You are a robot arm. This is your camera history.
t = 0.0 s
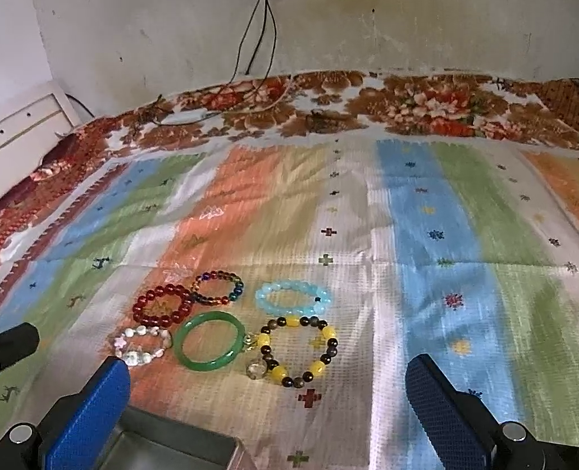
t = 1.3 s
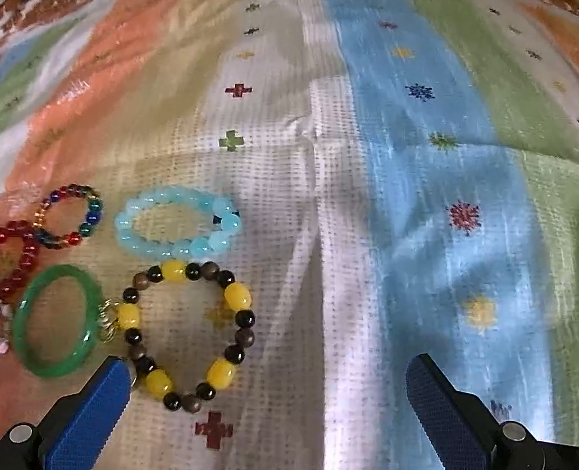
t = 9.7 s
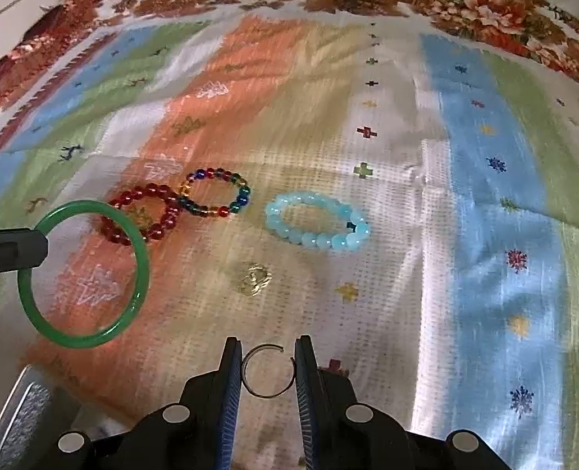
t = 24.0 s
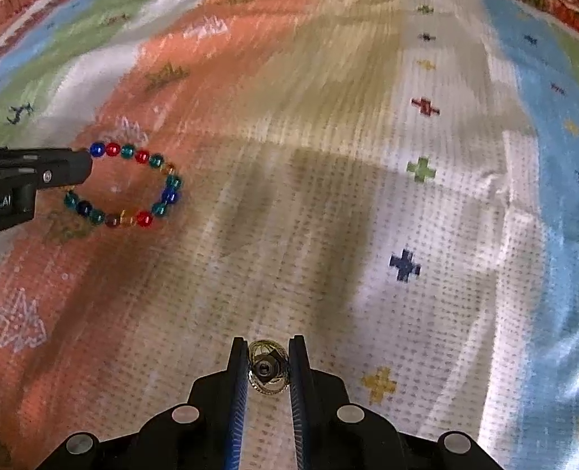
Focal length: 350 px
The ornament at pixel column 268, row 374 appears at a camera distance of 11.4 centimeters.
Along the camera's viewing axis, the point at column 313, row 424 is 7.4 centimeters out.
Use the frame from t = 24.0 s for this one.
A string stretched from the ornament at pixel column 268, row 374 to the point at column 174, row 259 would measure 8.2 centimeters.
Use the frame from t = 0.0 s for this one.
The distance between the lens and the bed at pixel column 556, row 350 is 25.4 centimeters.
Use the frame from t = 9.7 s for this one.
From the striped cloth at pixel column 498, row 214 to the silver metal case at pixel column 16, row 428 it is 39.4 centimeters.
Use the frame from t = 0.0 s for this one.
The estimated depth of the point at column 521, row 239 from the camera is 39.6 centimeters.
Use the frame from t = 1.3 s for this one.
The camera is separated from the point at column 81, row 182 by 22.8 centimeters.
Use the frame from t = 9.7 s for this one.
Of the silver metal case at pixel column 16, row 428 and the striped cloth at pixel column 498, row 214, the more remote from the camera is the striped cloth.
